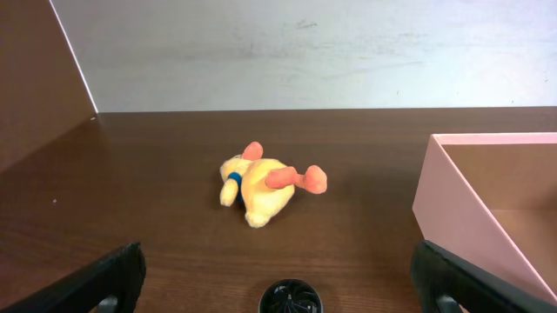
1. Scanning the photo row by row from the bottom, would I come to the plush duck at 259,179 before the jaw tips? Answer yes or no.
no
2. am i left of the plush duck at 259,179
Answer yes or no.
no
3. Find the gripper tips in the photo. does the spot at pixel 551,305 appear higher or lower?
lower
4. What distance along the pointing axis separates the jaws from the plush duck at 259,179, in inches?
about 8in
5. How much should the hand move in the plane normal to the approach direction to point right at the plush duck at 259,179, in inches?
1in left and 4in down
